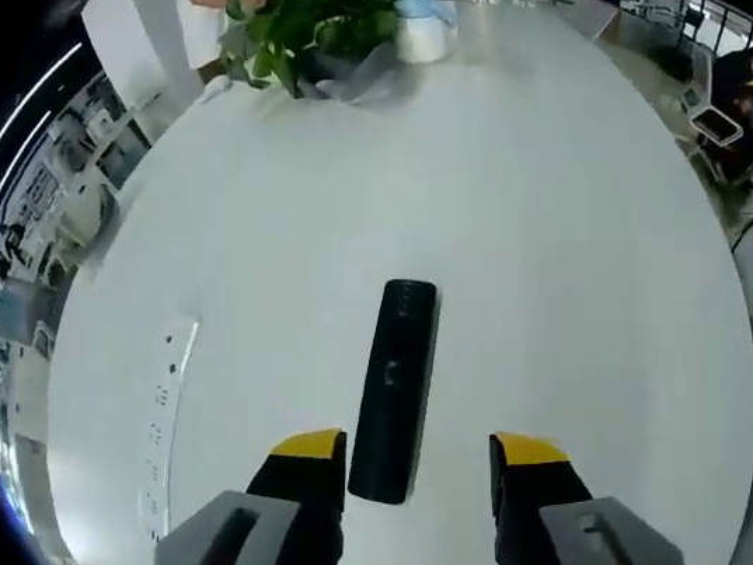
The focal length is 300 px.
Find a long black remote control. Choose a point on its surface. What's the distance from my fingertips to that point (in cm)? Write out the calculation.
Where the fingertips would meet: pixel (414, 398), depth: about 12.4 cm
Long black remote control: pixel (403, 335), depth: about 19.7 cm
Ahead = object depth - fingertip depth = 19.7 - 12.4 = 7.3 cm
Right of the fingertips: about -0.9 cm
Down from the fingertips: about -1.6 cm
Distance = sqrt(ahead^2 + right^2 + down^2) = sqrt(7.3^2 + (-0.9)^2 + (-1.6)^2) = 7.5 cm
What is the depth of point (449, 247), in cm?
23.8
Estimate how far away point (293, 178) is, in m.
0.301
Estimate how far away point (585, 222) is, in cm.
23.9
